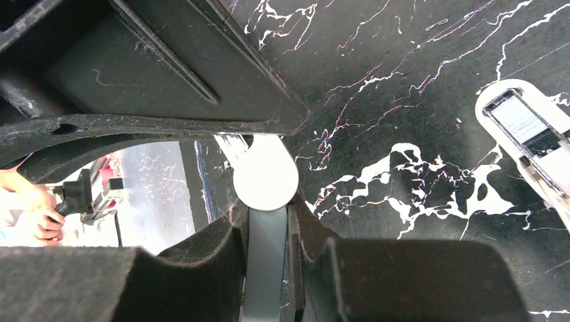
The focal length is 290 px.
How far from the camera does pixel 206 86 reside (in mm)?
102

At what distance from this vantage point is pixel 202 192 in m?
0.40

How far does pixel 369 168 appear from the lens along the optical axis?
21.5 centimetres

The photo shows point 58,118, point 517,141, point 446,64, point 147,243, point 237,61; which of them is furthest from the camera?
point 147,243

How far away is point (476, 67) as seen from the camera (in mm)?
162

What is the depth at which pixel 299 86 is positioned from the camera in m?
0.26

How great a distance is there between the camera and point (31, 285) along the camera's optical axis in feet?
0.10

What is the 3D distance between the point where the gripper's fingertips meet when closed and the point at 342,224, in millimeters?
106

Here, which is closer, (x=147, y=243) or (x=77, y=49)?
(x=77, y=49)

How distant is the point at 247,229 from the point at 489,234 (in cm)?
13.8

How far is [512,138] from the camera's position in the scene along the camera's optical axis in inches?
5.45

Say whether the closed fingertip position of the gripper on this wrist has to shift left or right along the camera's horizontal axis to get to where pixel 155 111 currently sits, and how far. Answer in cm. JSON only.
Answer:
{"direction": "left", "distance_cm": 3.6}

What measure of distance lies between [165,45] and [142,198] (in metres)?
0.60

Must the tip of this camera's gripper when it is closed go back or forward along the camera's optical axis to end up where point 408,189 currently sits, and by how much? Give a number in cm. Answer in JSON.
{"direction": "forward", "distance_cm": 4.5}

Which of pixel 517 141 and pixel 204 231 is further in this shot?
pixel 517 141

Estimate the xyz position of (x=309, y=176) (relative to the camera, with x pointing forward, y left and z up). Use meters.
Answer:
(0.259, -0.021, -0.011)

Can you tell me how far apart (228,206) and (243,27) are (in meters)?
0.21

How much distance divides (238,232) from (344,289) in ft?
0.22

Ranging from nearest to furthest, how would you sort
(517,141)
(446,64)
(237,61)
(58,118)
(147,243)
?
(58,118) < (237,61) < (517,141) < (446,64) < (147,243)

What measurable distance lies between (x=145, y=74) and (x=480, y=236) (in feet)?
0.62

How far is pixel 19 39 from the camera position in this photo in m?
0.08

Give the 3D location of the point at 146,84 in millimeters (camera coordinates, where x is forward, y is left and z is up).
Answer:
(98, 47, 27)

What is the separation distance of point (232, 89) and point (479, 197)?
14.9 centimetres

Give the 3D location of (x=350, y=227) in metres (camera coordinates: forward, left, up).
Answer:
(0.229, -0.051, -0.050)

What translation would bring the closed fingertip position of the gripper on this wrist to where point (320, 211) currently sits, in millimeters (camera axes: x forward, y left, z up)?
(102, -38, -23)

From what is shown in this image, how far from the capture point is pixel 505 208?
0.510 feet

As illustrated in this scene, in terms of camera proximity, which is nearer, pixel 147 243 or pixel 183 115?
pixel 183 115
